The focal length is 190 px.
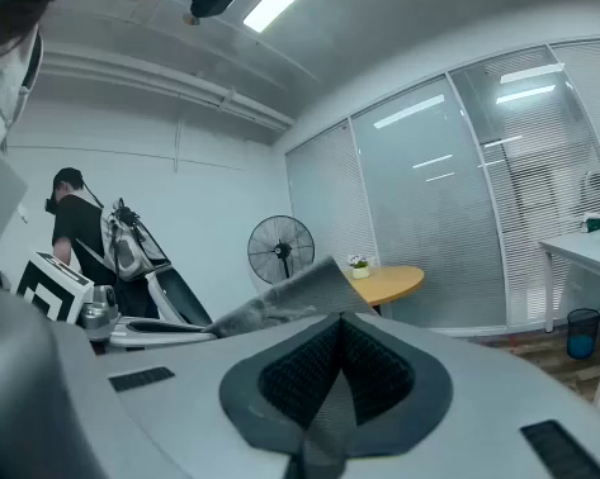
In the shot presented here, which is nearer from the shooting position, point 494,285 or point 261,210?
point 494,285

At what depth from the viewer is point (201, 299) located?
1900 mm

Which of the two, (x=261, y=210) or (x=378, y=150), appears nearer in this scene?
(x=378, y=150)

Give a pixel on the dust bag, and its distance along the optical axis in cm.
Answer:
(293, 298), 21.2 cm

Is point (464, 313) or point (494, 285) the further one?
point (464, 313)

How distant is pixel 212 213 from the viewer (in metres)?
2.069

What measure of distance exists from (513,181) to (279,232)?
2.288m

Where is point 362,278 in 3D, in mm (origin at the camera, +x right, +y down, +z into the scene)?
(446, 291, 1345)

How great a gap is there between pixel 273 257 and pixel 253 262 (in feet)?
0.774

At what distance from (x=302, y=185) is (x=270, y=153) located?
79.0cm

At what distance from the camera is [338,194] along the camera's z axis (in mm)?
2008

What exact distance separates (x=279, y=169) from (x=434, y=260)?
7.438ft

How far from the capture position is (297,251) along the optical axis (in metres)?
2.248

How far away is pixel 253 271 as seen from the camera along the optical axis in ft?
7.586

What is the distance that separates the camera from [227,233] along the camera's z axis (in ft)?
7.099

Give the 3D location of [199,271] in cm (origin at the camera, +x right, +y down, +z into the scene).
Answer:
(-102.8, 33.8, 192.9)

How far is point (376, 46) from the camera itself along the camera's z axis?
1.439 m

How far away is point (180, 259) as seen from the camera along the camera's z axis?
1816 millimetres
